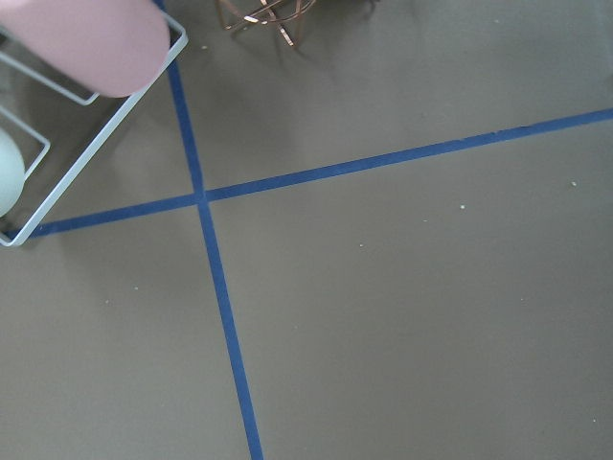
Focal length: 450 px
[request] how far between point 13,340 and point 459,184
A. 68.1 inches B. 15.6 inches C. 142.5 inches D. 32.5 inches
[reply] B. 15.6 inches
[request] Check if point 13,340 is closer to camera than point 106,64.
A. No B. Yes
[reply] A. No
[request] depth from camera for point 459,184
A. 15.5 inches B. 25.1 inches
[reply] A. 15.5 inches
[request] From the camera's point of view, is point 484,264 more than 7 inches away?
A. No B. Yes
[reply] B. Yes
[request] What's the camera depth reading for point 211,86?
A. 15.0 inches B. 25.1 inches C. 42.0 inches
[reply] A. 15.0 inches
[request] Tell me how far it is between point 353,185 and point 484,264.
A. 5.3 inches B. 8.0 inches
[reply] A. 5.3 inches
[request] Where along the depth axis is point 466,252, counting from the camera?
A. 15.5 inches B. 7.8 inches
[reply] A. 15.5 inches
